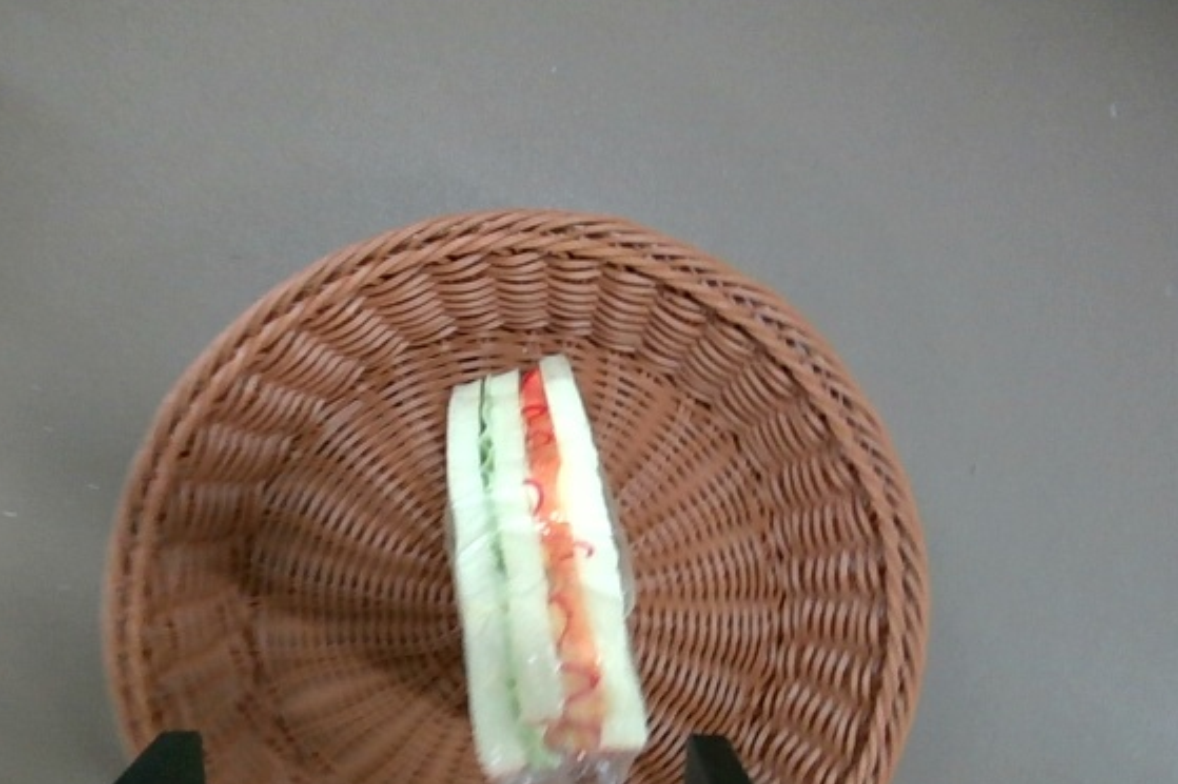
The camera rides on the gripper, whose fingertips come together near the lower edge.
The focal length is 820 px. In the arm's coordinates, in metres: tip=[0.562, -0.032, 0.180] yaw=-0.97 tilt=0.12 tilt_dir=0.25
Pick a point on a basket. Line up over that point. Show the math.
Basket: pixel (256, 603)
Going straight down, the gripper lands at: (458, 642)
Error right in the picture ≈ -0.084 m
Error up in the picture ≈ -0.003 m
Picture right, in the arm's axes = (cos(yaw), sin(yaw)) = (cos(-0.97), sin(-0.97)) = (0.565, -0.825)
Picture up, in the arm's axes = (-sin(yaw), cos(yaw)) = (0.825, 0.565)
Move = error right × picture right + error up × picture up = -0.084 × (0.565, -0.825) + (-0.003) × (0.825, 0.565) = (-0.050, 0.068) m
New position = tip + move = (0.562, -0.032) + (-0.050, 0.068) = (0.512, 0.036) m
Length of the move = √((-0.050)² + 0.068²) = 0.084 m
Already lined up (within 0.02 m)? 0.084 ≥ 0.02, so no
